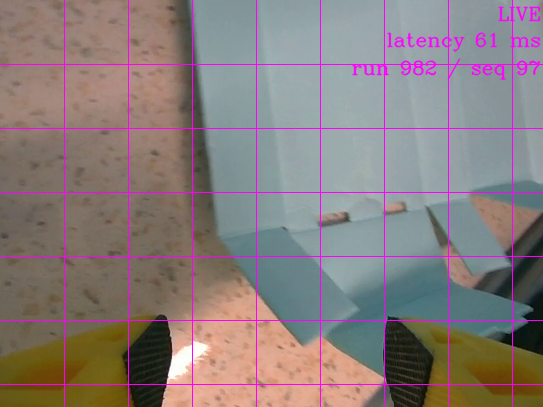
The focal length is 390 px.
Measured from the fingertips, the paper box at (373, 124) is 14 cm away.
